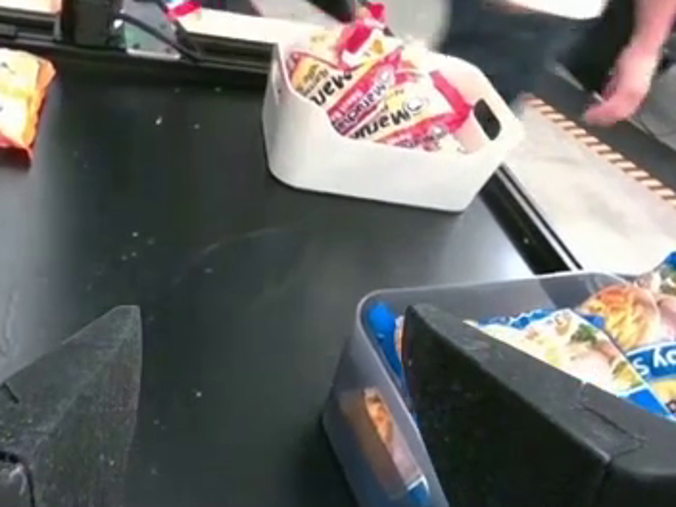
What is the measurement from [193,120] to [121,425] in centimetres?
47.9

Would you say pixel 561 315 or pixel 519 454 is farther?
pixel 561 315

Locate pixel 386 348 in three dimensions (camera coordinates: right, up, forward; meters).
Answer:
(0.021, -0.044, 0.304)

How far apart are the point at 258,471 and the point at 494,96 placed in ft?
1.286

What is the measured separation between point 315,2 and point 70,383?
0.342 meters

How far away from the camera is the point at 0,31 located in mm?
503

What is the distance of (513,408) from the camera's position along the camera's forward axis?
0.079 meters

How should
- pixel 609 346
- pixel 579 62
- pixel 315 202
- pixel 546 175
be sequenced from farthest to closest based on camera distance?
1. pixel 579 62
2. pixel 546 175
3. pixel 315 202
4. pixel 609 346

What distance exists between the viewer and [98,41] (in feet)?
1.747

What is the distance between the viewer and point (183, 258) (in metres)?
0.407

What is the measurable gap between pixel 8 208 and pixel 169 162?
0.134m

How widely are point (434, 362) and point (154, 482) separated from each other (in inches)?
9.30

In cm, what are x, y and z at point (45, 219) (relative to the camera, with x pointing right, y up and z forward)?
(-19.3, 2.2, 38.8)

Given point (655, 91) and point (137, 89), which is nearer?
point (137, 89)

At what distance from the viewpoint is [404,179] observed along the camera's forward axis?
51.2 cm

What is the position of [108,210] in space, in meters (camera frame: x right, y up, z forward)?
(-0.159, 0.030, 0.415)

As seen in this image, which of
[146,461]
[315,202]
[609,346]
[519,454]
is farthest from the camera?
[315,202]

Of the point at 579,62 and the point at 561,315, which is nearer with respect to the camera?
the point at 561,315

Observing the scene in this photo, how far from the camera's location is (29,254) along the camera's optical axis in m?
0.362

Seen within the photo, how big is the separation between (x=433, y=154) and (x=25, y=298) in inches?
12.38

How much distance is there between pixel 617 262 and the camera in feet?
7.223

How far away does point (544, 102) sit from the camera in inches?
120.03

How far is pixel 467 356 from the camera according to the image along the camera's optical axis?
0.291 ft
